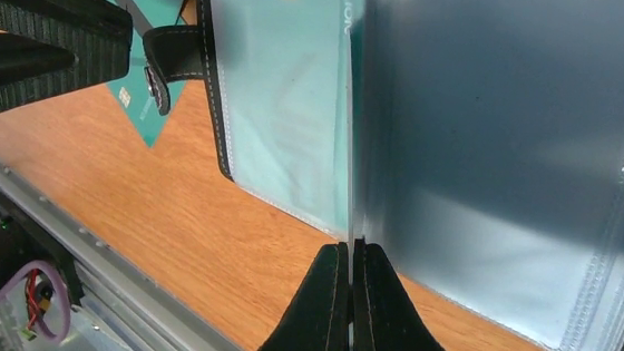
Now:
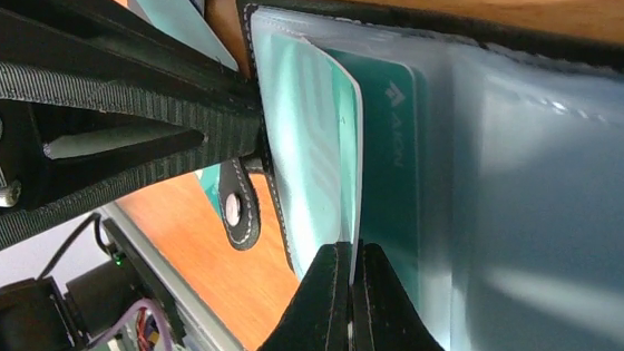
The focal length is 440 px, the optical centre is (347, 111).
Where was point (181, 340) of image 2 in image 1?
[78, 301]
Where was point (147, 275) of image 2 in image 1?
[40, 235]
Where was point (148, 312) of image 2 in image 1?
[41, 274]
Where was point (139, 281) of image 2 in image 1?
[30, 243]
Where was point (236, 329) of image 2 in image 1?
[149, 265]
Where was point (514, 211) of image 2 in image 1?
[407, 48]
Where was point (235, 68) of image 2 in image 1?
out of view
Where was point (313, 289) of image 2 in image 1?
on the gripper
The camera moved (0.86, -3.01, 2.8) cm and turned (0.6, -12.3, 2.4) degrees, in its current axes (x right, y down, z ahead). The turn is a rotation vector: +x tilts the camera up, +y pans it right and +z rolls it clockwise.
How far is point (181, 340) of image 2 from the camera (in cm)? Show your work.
Match in image 1: (78, 301)
Lens distortion: small
Without the rotation = (78, 301) rotated by (-0.6, 12.3, -2.4) degrees = (201, 296)
Shift in y = 296 − 340 = -44 px
Pixels from centre = 296 − 111 = 185 px
Depth = (focal length × move down − pixels from centre × move ahead) ÷ shift = (440 × (-3.01) − 185 × 2.8) ÷ (-44) = (-1324.4 − 518) ÷ (-44) = -1842.4 ÷ (-44) = 41.9 cm
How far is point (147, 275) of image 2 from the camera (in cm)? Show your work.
Match in image 1: (40, 235)
Lens distortion: small
Without the rotation = (40, 235) rotated by (-0.6, 12.3, -2.4) degrees = (168, 235)
Shift in y = 235 − 275 = -40 px
Pixels from centre = 235 − 111 = 124 px
Depth = (focal length × move down − pixels from centre × move ahead) ÷ shift = (440 × (-3.01) − 124 × 2.8) ÷ (-40) = (-1324.4 − 347.2) ÷ (-40) = -1671.6 ÷ (-40) = 41.8 cm
